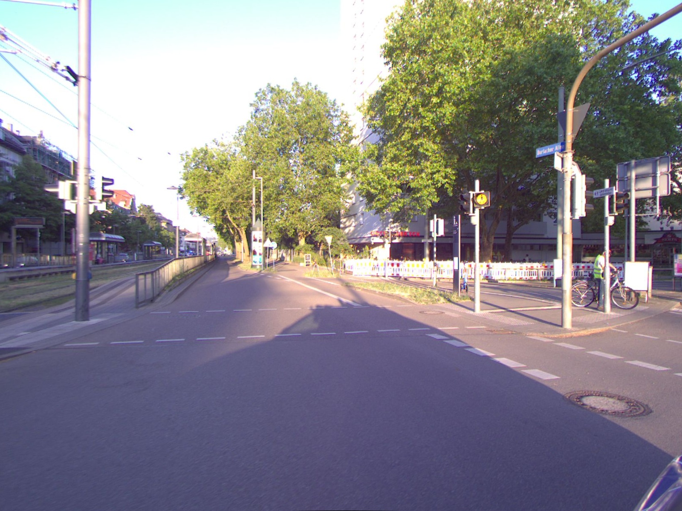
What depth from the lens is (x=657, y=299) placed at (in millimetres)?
13267

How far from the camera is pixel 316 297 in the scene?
15.1m

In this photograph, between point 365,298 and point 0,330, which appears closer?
point 0,330

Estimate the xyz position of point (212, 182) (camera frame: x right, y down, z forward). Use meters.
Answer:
(-18.35, -10.09, 60.50)

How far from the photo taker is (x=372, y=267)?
33.5m

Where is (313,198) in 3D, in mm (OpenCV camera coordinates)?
(-3207, -6512, 49774)

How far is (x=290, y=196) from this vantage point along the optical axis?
49.0 metres

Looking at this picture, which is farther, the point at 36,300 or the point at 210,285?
the point at 210,285

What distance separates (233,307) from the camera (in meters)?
12.2

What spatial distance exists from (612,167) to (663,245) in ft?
113

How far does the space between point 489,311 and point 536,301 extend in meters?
2.72

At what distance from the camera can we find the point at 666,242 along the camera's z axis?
4677 cm

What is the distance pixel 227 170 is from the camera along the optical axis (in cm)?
5781

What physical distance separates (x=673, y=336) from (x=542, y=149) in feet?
62.5

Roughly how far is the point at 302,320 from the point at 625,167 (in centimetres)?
1190

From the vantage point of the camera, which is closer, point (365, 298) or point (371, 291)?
point (365, 298)

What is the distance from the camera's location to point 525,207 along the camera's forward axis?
4454 cm

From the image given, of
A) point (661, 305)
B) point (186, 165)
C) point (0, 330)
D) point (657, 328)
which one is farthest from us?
point (186, 165)

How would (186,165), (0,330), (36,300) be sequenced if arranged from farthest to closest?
(186,165) > (36,300) > (0,330)

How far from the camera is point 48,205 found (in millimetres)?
53164

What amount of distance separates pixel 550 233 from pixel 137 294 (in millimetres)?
47251

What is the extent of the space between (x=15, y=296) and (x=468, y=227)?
40.5 metres

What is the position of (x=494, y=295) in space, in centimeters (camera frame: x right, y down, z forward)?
(532, 135, 1460)
